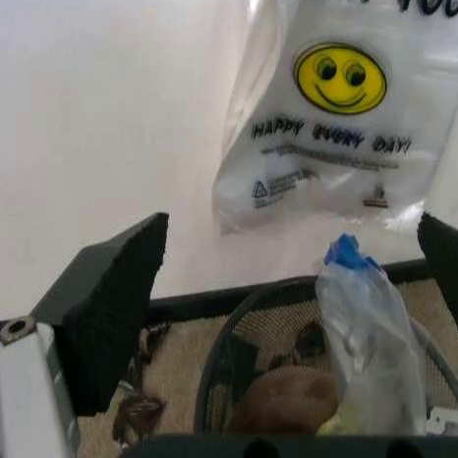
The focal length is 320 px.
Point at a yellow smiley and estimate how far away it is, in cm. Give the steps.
Location: (338, 77)
Endpoints: (295, 78), (384, 78)
Apparent size = 384 - 295 = 89 px
True size ~ 10.7 cm
Depth = focal length * true size / apparent size = 320 * 10.7 / 89 = 38.5 cm
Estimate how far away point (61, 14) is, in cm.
30.6
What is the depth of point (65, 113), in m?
0.353
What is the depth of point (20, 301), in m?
0.471
